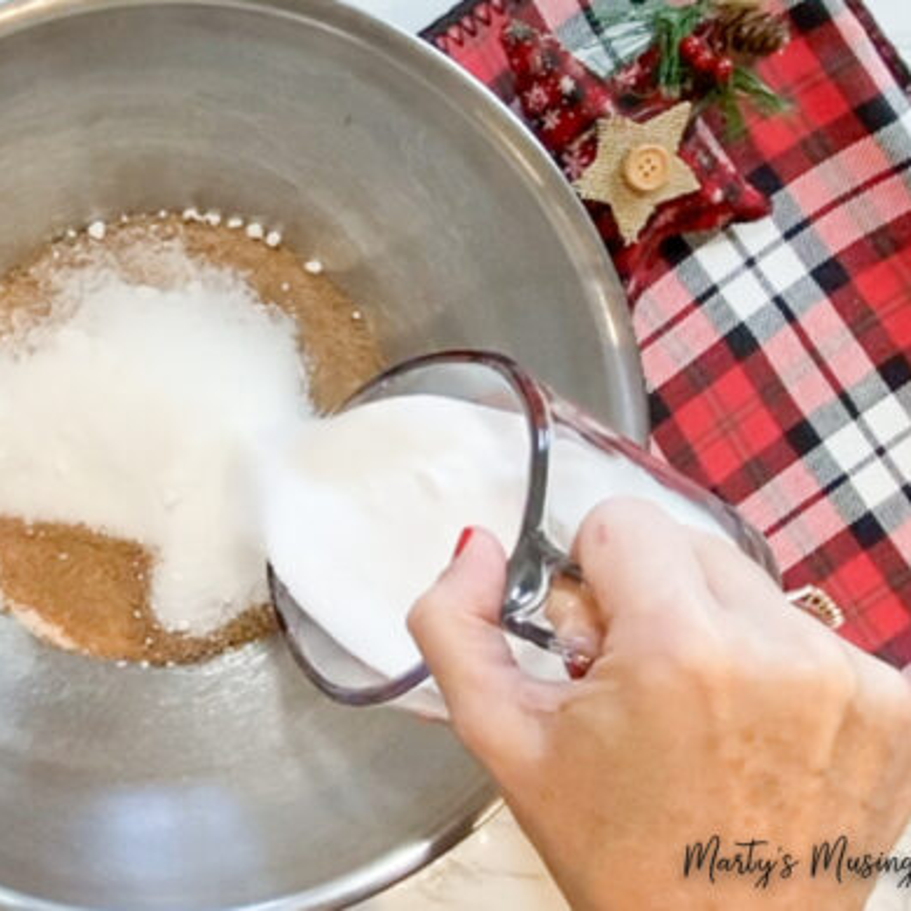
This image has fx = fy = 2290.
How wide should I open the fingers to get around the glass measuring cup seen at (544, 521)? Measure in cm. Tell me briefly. The breadth of the glass measuring cup seen at (544, 521) is about 11.6 cm.
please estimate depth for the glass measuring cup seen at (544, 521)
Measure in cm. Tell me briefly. The glass measuring cup seen at (544, 521) sits 61.5 cm from the camera.
